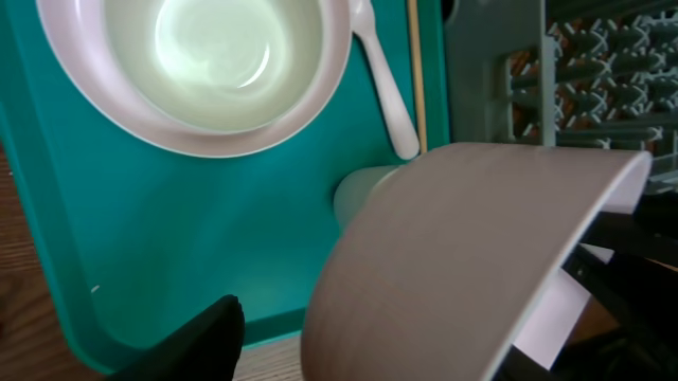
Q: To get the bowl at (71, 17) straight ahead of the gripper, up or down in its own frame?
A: The gripper should go up.
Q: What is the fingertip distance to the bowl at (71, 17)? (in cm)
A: About 23.2 cm from the bowl at (71, 17).
